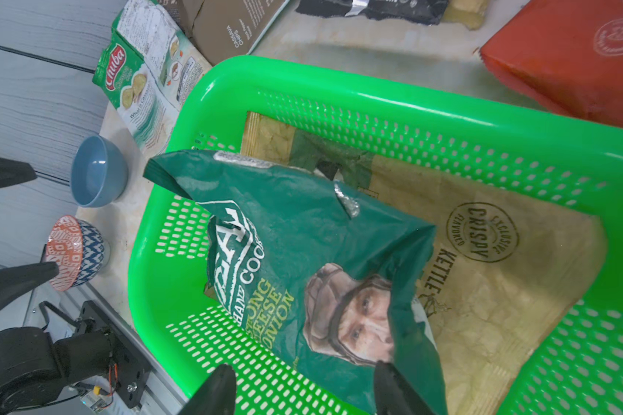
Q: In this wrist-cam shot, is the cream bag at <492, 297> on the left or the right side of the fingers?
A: Right
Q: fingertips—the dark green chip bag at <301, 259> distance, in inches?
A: About 3.5 inches
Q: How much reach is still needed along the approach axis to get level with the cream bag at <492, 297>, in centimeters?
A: About 7.8 centimeters
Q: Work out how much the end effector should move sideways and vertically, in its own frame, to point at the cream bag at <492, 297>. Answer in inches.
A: Right 5.3 inches and down 1.4 inches
